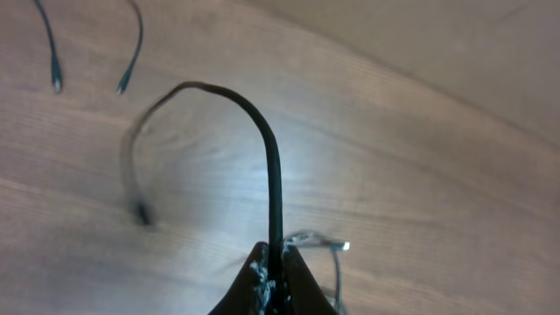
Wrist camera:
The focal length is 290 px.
What's the depth to point (179, 53)? (Unit: millimeters)
About 433 millimeters.
what depth is point (458, 174) at
(Unit: millimeters)
About 560 millimeters.
I'd like the distance from the camera to point (329, 136). (Unit: millimeters)
About 489 millimeters.
Where along the depth axis is point (218, 253), counting from the camera? (Unit: millimeters)
About 420 millimeters.
Where along the depth axis is point (330, 166), counting from the camera? (Unit: millimeters)
About 484 millimeters.
How far away does point (284, 155) sit from the point where this was shot? (Unit: millimeters)
About 463 millimeters.
